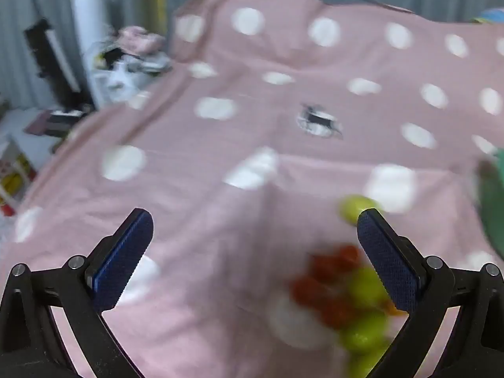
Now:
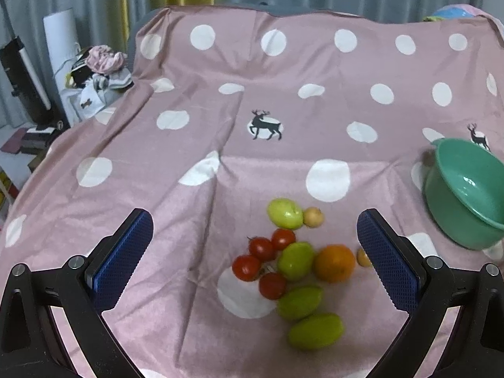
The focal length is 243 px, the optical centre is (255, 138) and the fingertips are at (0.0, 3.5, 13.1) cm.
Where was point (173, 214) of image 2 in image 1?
[216, 220]
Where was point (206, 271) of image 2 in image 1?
[259, 294]
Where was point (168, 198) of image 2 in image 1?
[211, 200]
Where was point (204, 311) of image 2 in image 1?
[252, 342]
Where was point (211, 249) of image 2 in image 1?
[265, 268]
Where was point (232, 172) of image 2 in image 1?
[286, 173]
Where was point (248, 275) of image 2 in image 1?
[306, 298]
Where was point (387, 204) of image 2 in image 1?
[451, 219]
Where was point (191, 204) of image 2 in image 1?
[238, 210]
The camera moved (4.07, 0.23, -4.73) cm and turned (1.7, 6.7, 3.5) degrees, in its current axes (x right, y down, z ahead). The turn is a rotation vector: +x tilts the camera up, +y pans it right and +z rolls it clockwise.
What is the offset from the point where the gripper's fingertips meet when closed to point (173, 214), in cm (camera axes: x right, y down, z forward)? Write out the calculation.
Match in image 1: (216, 220)
Lens distortion: too large to triangulate
Estimated depth ≈ 27.7 cm
Right of the camera ≈ -10.1 cm
Down from the camera ≈ 9.3 cm
From the fingertips = (right, down, depth) - fingertips = (-10.1, 9.3, 27.7) - (0.0, 3.5, 13.1) = (-10.1, 5.8, 14.6) cm
Between the fingers? no
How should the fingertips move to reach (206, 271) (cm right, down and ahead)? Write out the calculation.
Match in image 1: (259, 294)
Lens distortion: too large to triangulate
Estimated depth ≈ 22.5 cm
Right of the camera ≈ -5.1 cm
Down from the camera ≈ 13.9 cm
From the fingertips = (right, down, depth) - fingertips = (-5.1, 13.9, 22.5) - (0.0, 3.5, 13.1) = (-5.1, 10.4, 9.4) cm
Between the fingers? no
